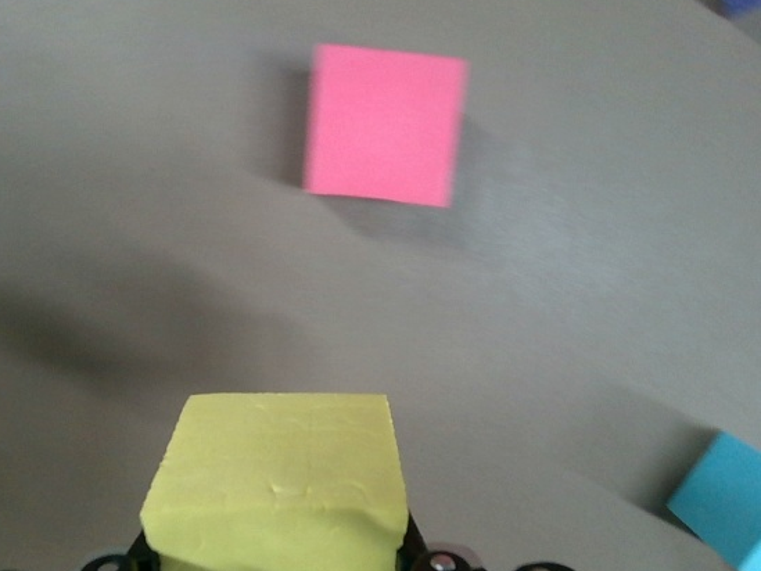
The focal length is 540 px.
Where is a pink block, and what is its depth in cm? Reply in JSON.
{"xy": [387, 107], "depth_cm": 22.1}
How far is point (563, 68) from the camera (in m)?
0.27
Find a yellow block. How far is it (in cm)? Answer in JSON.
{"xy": [276, 506], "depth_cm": 11.5}
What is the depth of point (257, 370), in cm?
30.3
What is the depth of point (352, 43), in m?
0.27
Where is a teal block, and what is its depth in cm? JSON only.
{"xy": [715, 499], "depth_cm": 30.5}
